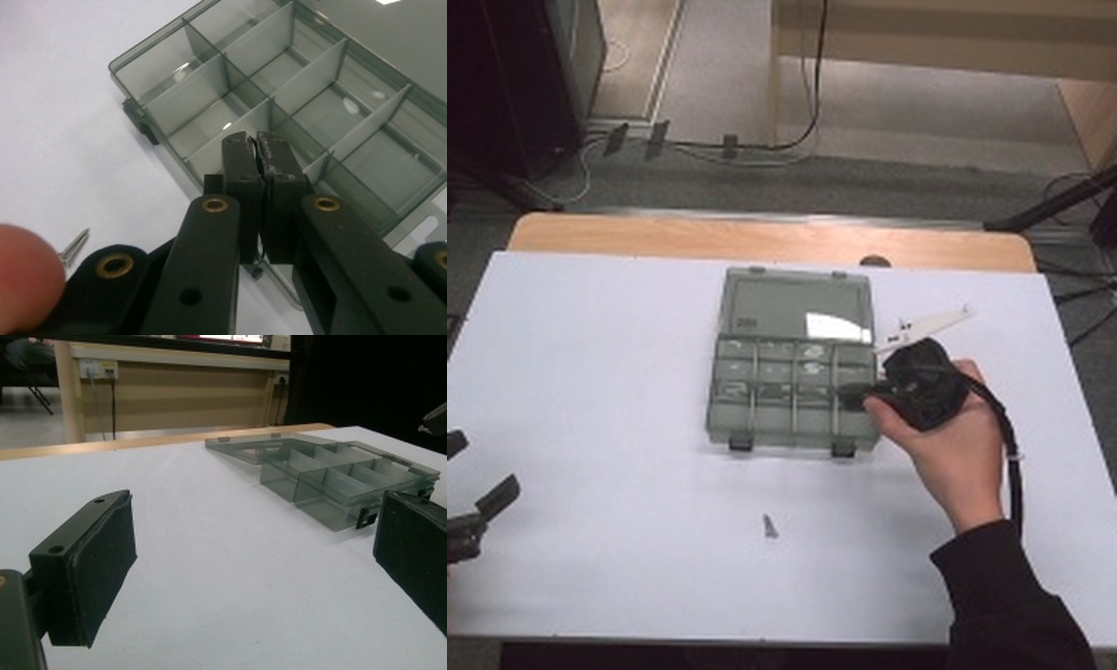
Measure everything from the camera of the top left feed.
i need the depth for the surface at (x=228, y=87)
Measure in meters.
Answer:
0.228 meters
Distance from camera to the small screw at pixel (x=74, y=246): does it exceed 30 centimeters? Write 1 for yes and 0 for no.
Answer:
0
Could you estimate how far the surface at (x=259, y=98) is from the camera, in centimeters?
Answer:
19.3 centimeters
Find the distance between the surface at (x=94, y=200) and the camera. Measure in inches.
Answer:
8.7 inches
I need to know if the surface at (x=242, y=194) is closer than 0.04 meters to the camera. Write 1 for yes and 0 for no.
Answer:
0
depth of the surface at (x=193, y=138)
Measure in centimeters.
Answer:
22.5 centimeters
